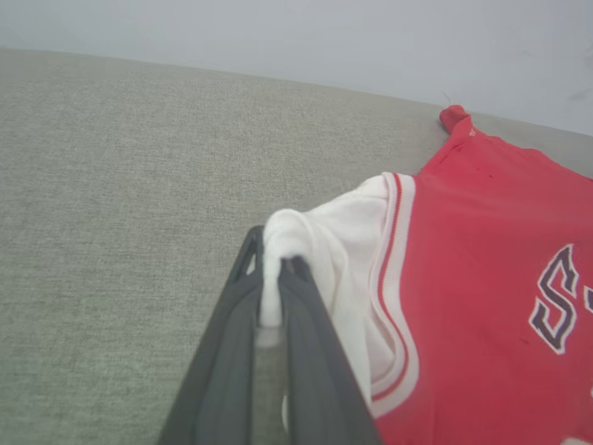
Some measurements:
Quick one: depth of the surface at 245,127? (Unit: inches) 10.3in
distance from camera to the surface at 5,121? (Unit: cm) 20.7cm
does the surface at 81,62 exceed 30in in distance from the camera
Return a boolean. false
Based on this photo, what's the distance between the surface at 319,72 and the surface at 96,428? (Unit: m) 0.572m
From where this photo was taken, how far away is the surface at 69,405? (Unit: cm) 11.1cm
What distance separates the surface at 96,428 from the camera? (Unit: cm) 10.9cm
